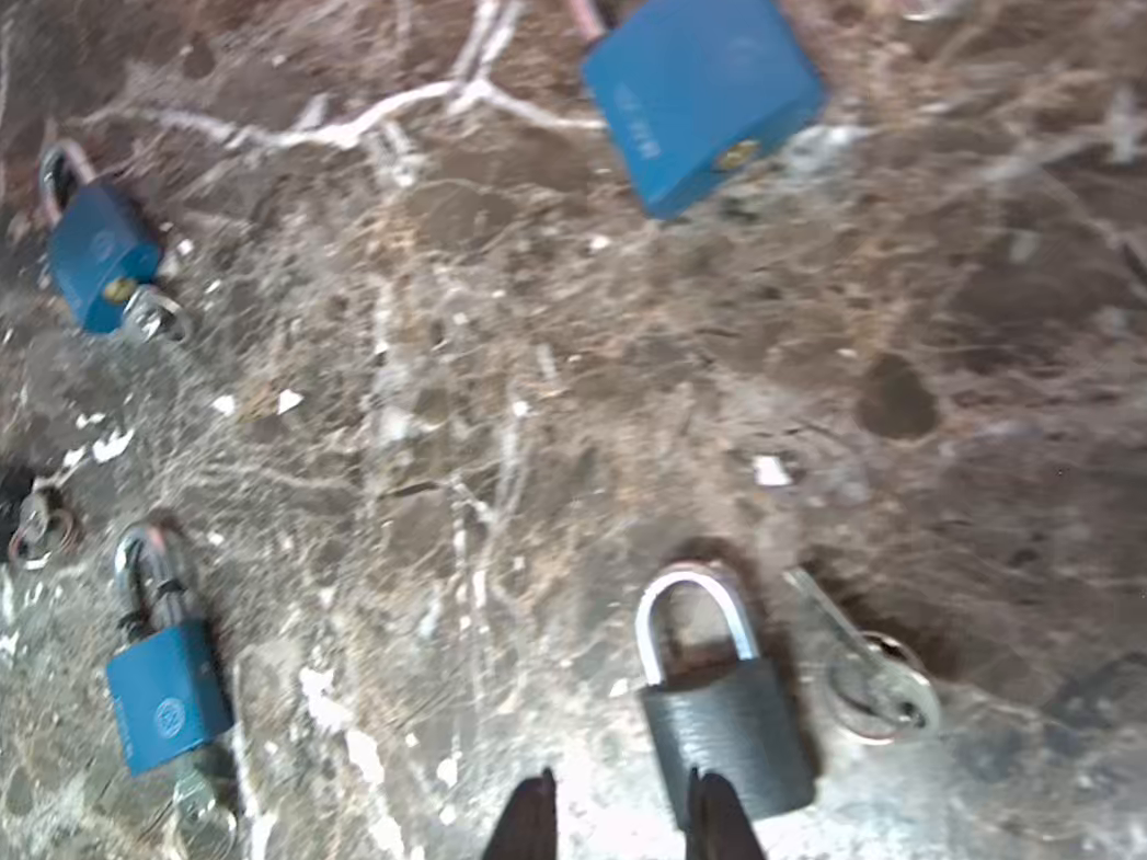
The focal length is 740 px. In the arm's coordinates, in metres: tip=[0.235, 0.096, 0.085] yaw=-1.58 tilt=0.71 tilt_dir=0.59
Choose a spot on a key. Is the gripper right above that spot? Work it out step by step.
Key: at (866, 679)
Where the gripper would land: (744, 683)
Gap right in the image ≈ 0.023 m
Gap up in the image ≈ 0.000 m
Image right, in the arm's axes = (cos(yaw), sin(yaw)) = (cos(-1.58), sin(-1.58)) = (-0.009, -1.000)
Image up, in the arm's axes = (-sin(yaw), cos(yaw)) = (1.000, -0.009)
Move = gap right × image right + gap up × image up = 0.023 × (-0.009, -1.000) + 0.000 × (1.000, -0.009) = (0.000, -0.023) m
Target = tip + move = (0.235, 0.096) + (0.000, -0.023) = (0.235, 0.073) m
Length of the move = √(0.000² + (-0.023)²) = 0.023 m
Lined up (within 0.02 m)? 0.023 ≥ 0.02, so no
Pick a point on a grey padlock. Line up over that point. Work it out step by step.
Grey padlock: at (729, 729)
Where the gripper would land: (744, 683)
Gap right in the image ≈ -0.003 m
Gap up in the image ≈ -0.009 m
Image right, in the arm's axes = (cos(yaw), sin(yaw)) = (cos(-1.58), sin(-1.58)) = (-0.009, -1.000)
Image up, in the arm's axes = (-sin(yaw), cos(yaw)) = (1.000, -0.009)
Move = gap right × image right + gap up × image up = -0.003 × (-0.009, -1.000) + (-0.009) × (1.000, -0.009) = (-0.009, 0.003) m
Target = tip + move = (0.235, 0.096) + (-0.009, 0.003) = (0.226, 0.099) m
Length of the move = √((-0.009)² + 0.003²) = 0.009 m
Lined up before the move (within 0.02 m)? 0.009 < 0.02, so yes
